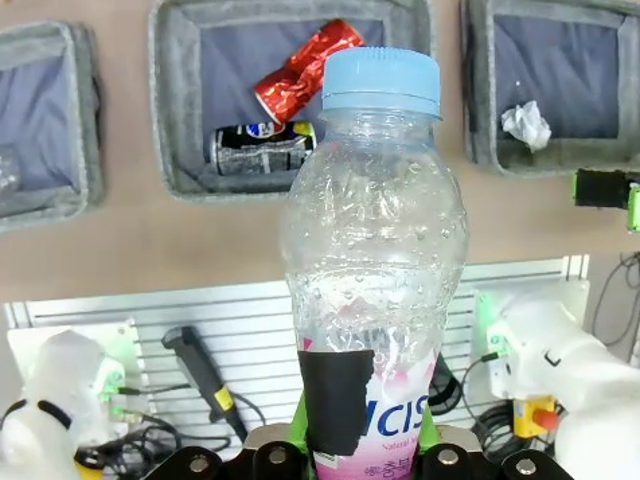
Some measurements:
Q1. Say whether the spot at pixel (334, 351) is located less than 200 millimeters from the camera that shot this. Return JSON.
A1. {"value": true}

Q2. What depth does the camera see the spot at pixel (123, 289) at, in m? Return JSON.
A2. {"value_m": 0.593}

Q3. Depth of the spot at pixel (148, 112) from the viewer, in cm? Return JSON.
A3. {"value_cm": 53.2}

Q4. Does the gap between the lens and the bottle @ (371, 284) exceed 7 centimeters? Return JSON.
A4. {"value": true}

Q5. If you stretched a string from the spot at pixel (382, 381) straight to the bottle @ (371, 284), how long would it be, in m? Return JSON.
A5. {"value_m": 0.023}

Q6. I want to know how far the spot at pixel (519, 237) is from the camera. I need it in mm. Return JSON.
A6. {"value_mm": 630}

